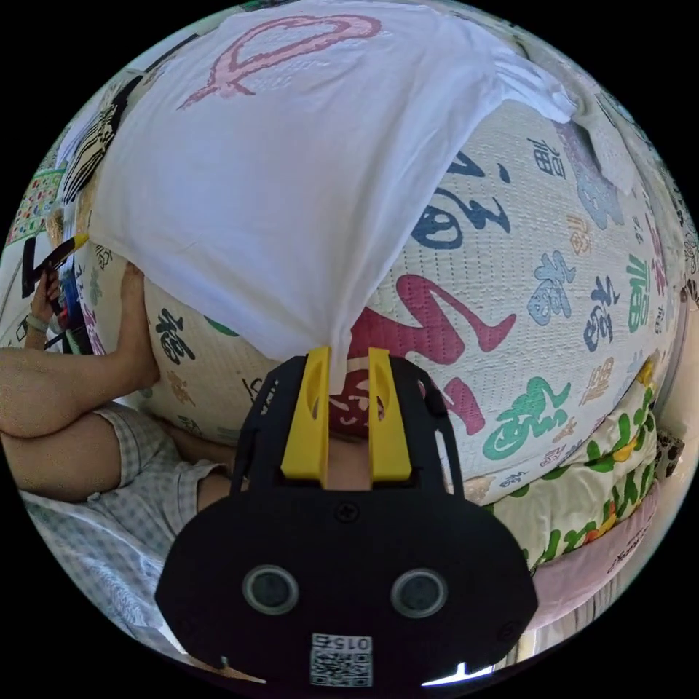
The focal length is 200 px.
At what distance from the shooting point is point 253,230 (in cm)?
14.6

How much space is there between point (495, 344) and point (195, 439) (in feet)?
1.59

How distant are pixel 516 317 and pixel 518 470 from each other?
0.29 metres

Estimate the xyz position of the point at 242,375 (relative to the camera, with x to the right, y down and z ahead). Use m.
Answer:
(-0.120, 0.024, 0.207)

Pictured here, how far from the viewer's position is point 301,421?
0.07m

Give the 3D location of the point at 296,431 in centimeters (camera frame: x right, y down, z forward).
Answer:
(-2.0, 2.8, 7.0)

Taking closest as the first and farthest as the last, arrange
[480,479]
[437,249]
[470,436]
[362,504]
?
[362,504]
[437,249]
[470,436]
[480,479]

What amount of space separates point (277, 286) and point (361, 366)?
103 millimetres

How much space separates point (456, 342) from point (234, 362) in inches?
8.80

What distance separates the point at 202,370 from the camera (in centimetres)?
21.7

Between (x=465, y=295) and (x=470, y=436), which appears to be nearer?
(x=465, y=295)

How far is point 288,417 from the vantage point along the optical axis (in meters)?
0.07

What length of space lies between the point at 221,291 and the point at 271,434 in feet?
0.53

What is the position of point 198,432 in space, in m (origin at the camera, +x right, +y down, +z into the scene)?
(-0.274, 0.140, 0.292)

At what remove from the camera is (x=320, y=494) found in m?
0.05

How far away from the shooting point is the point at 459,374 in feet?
0.59

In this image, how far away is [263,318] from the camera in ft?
0.57

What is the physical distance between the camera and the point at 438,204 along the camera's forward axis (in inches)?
4.99

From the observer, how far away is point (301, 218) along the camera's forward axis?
140mm

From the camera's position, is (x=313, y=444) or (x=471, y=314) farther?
(x=471, y=314)

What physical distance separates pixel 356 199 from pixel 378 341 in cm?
11.8

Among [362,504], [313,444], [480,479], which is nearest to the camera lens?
[362,504]

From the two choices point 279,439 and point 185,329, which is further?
point 185,329
